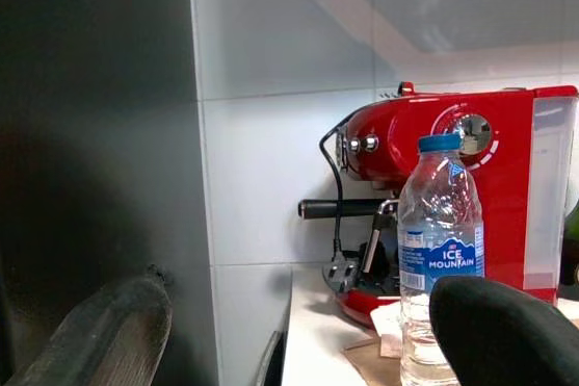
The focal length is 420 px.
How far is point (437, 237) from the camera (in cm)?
30.1
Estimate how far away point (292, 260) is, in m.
0.732
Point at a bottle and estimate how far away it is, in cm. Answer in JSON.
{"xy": [439, 229], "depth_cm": 30.0}
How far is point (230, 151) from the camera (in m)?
0.706
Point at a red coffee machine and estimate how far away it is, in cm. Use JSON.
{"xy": [516, 130], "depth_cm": 44.9}
